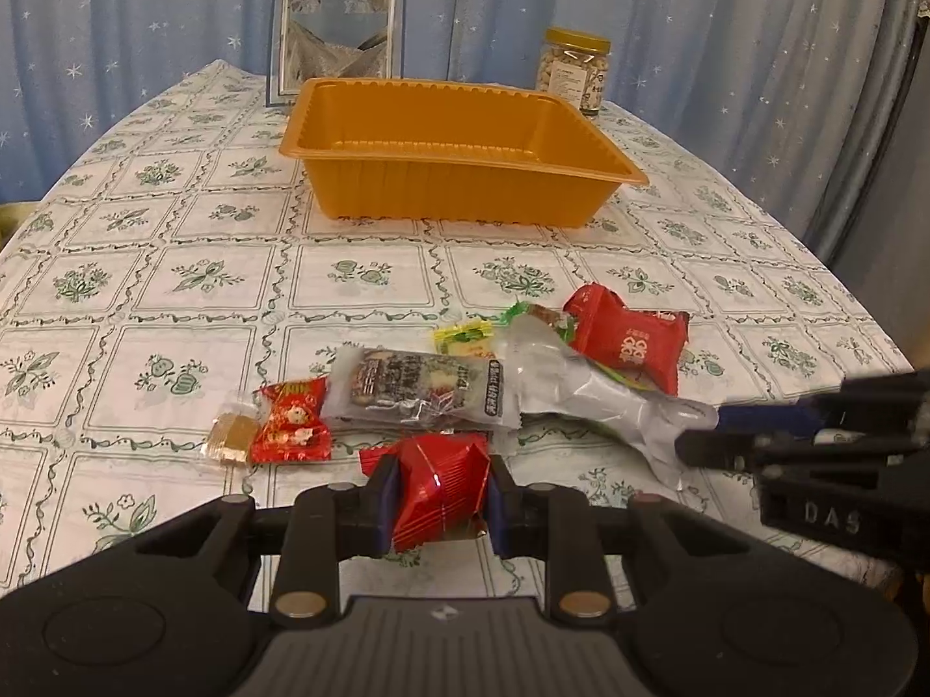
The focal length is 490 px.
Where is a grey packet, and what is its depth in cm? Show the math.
Location: (424, 385)
Edge pixels: (327, 386), (513, 389)
Size in pixels = √((513 - 327)² + (389 - 386)²) = 186 px
Real size ≈ 8.1 cm
Depth = focal length × real size / size in pixels = 490 × 8.1 / 186 = 21.3 cm
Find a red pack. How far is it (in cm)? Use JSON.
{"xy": [440, 489], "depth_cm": 12.9}
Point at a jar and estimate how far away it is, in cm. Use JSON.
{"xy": [577, 70], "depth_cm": 57.0}
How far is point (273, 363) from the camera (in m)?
0.237
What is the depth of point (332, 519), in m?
0.086
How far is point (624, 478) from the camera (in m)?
0.210
